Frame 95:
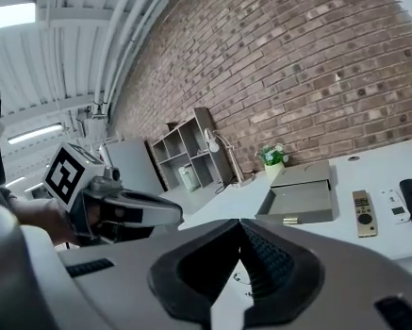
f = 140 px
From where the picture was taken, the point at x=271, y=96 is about 688 millimeters away.
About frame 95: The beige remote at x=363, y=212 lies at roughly 213 millimeters from the camera.
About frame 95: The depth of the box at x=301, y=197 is 436 millimeters.
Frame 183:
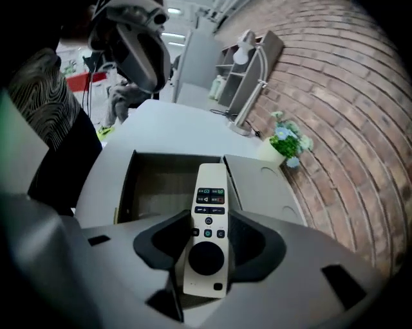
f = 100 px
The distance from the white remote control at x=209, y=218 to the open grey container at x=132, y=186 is 133 millimeters.
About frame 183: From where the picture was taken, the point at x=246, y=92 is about 489 millimeters away.
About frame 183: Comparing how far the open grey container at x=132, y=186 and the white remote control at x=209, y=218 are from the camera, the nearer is the white remote control.
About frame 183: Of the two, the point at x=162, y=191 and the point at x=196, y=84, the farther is the point at x=196, y=84.
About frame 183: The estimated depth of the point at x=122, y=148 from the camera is 189 millimeters.
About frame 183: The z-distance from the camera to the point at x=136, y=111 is 299 millimeters.
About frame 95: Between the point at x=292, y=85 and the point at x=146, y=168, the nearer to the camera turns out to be the point at x=292, y=85.
